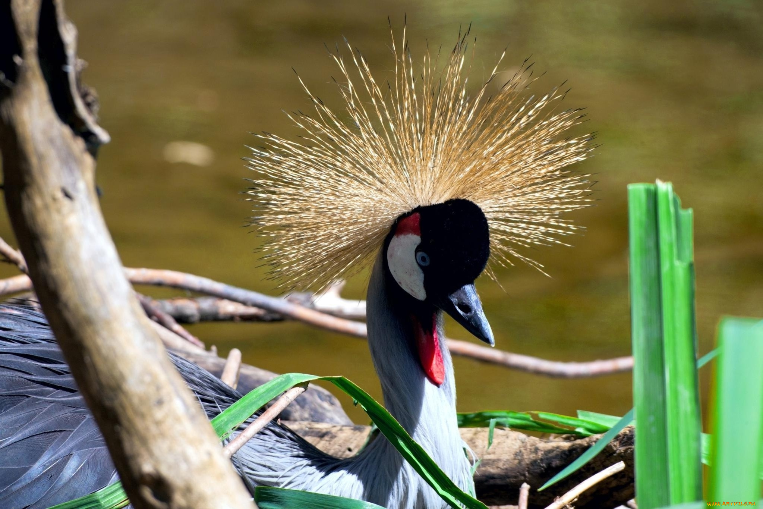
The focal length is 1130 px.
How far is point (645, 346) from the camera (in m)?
0.640
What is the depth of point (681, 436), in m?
0.637
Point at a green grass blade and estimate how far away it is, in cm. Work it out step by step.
Position in the image: (680, 348)
Endpoints: (668, 183), (687, 501)
Size in pixels = √((687 - 668)² + (501 - 183)²) = 319 px
Actual size ≈ 18.0 cm
Distance = focal length · actual size / size in pixels = 1130 · 18.0 / 319 = 63.8 cm
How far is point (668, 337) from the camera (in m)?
0.640
